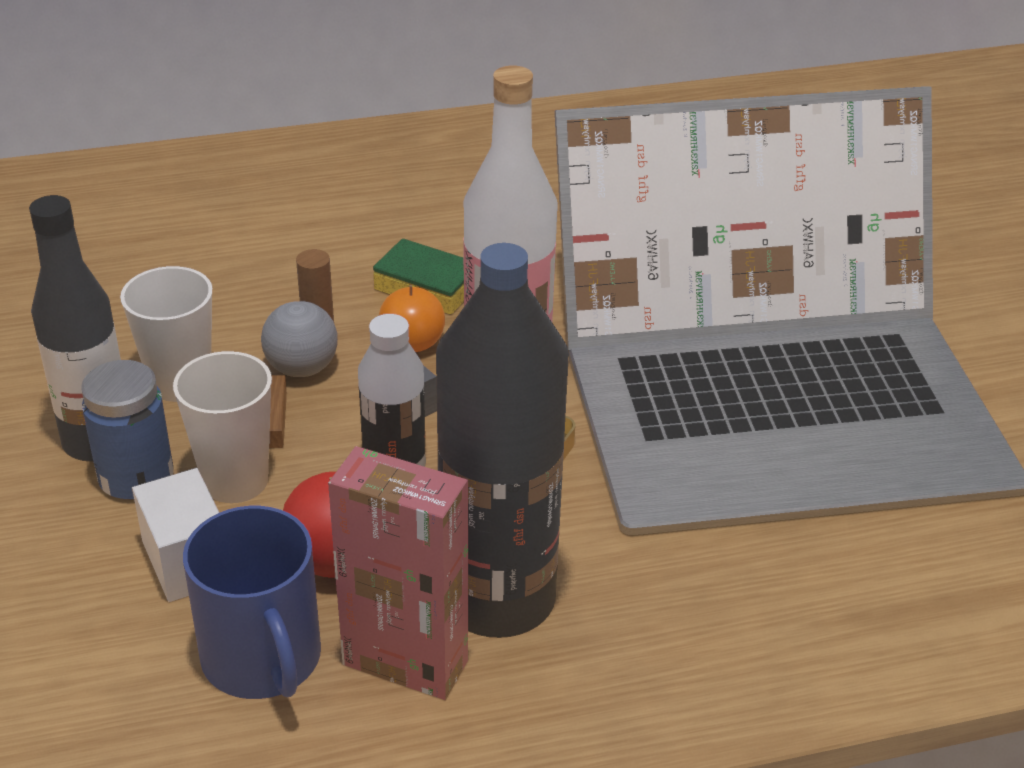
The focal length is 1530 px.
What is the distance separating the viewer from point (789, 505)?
1.22 metres

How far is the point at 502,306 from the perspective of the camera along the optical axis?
3.169 feet

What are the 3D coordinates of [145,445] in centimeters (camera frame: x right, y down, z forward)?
(-28.6, 4.8, 119.5)

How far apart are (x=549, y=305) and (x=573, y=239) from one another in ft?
0.32

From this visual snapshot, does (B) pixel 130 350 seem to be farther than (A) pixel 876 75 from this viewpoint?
No

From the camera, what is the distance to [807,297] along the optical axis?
54.98 inches

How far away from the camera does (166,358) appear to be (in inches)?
50.62

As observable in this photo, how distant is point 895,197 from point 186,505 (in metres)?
0.69

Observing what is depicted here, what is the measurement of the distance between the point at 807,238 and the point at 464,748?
23.28 inches

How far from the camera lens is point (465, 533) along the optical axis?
101.9 centimetres

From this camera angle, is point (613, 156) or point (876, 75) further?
point (876, 75)

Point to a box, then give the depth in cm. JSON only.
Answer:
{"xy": [401, 570], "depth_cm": 101.2}

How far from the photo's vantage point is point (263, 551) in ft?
3.62

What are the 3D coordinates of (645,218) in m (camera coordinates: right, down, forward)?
(0.119, -0.147, 1.361)

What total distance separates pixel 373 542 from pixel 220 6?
107.14 inches

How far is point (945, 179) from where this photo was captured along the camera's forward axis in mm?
1627

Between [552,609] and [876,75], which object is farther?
[876,75]

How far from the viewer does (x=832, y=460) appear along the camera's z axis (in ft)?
4.15
